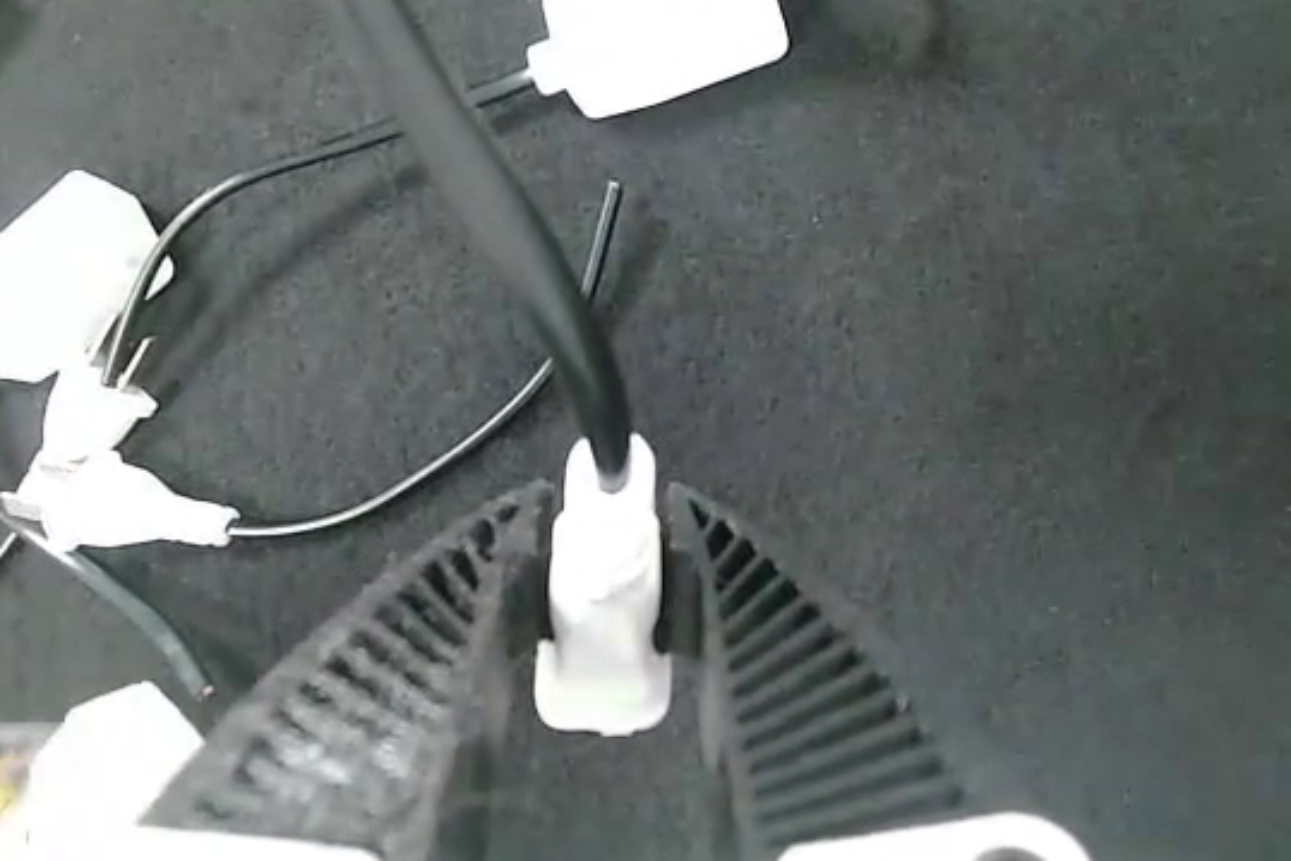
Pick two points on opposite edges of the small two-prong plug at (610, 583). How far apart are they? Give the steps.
Physical size ≈ 1.2 cm
Edges: (548, 583), (661, 583)
Apparent size = 661 - 548 = 113 px
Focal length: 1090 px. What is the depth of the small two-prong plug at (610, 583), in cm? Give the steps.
Distance = focal length × physical size / apparent size = 1090 × 1.2 / 113 = 11.6 cm
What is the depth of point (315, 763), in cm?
8.5
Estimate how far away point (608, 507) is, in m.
0.116
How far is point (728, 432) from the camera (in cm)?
22.4
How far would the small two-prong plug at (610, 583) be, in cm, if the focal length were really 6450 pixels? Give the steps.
Distance = focal length × physical size / apparent size = 6450 × 1.2 / 113 = 68.5 cm
